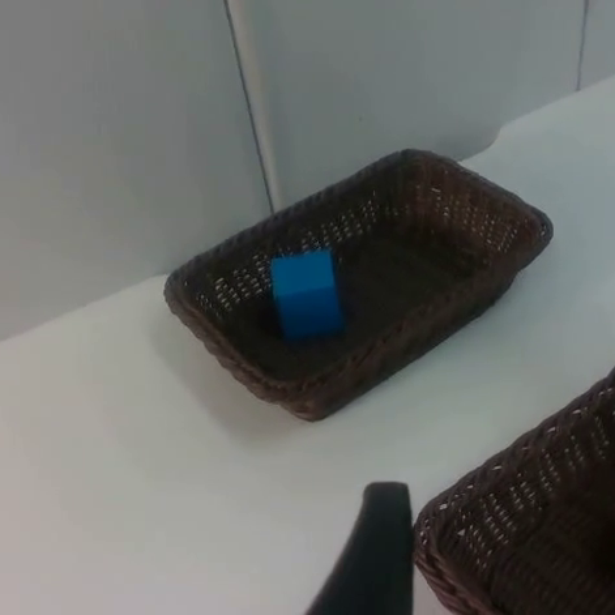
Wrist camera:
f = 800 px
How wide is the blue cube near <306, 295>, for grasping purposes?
~2.0 inches

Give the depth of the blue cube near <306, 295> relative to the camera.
~25.1 inches

